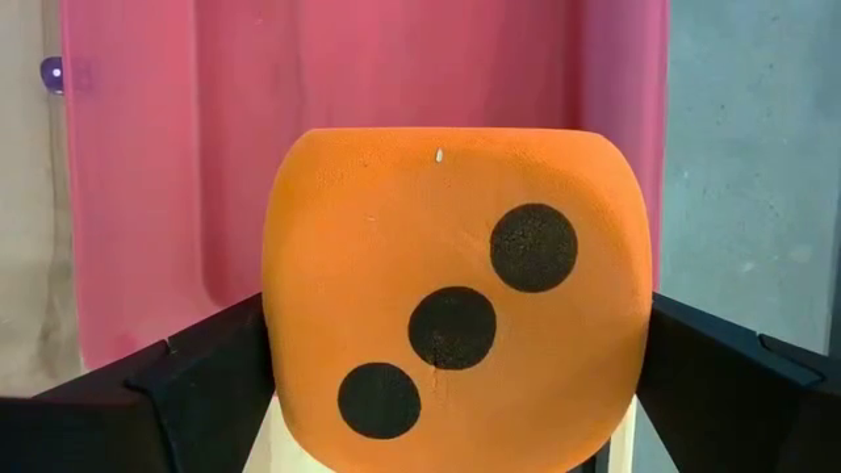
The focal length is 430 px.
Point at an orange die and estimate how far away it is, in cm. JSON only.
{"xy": [452, 309], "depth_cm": 8.1}
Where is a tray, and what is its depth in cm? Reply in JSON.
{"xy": [329, 79], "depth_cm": 19.5}
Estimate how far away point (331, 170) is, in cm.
7.7
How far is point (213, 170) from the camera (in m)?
0.195
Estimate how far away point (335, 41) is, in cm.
19.4
